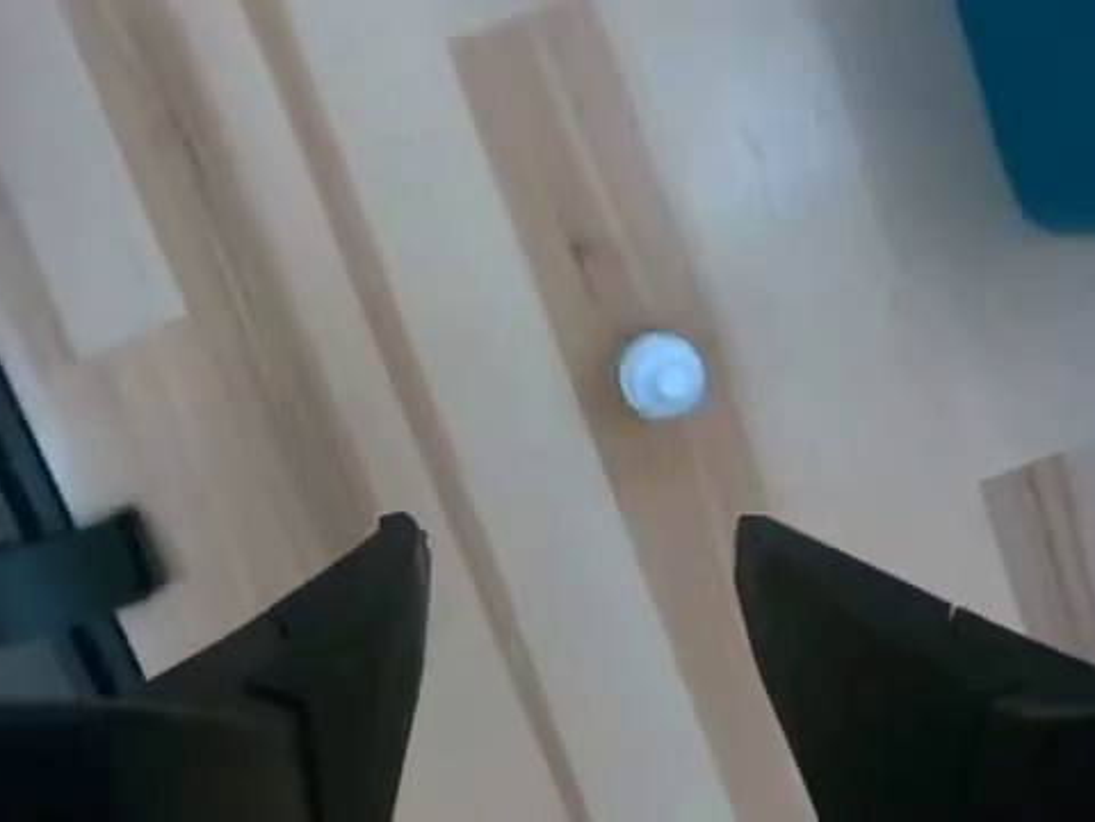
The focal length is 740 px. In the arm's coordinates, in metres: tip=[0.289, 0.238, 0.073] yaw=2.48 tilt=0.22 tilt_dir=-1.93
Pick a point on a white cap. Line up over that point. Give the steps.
White cap: at (660, 368)
Going straight down, the gripper lands at: (576, 436)
Gap right in the image ≈ 0.016 m
Gap up in the image ≈ 0.021 m
Image right, in the arm's axes = (cos(yaw), sin(yaw)) = (cos(2.48), sin(2.48)) = (-0.789, 0.614)
Image up, in the arm's axes = (-sin(yaw), cos(yaw)) = (-0.614, -0.789)
Move = gap right * image right + gap up * image up = 0.016 * (-0.789, 0.614) + 0.021 * (-0.614, -0.789) = (-0.026, -0.007) m
Goal = tip + move = (0.289, 0.238) + (-0.026, -0.007) = (0.263, 0.231) m
Distance to move = sqrt((-0.026)^2 + (-0.007)^2) = 0.027 m
Lined up to begin with (within 0.02 m)? 0.027 >= 0.02, so no
